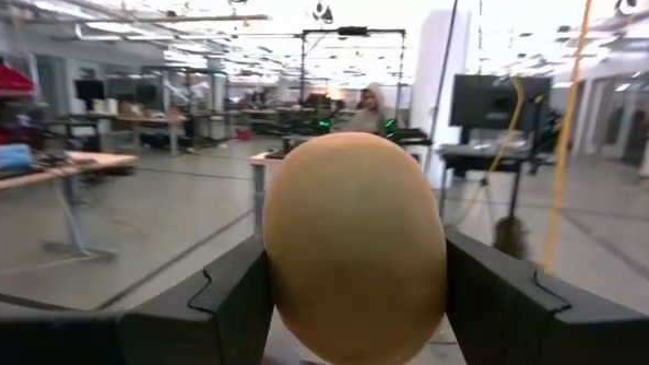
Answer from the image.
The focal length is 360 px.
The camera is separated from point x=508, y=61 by 4.41 meters.
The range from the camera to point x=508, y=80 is 2.53 meters.
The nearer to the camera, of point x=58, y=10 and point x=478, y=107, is point x=478, y=107.
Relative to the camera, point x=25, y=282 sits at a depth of 2.49 meters.
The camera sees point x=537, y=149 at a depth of 2.45 meters.
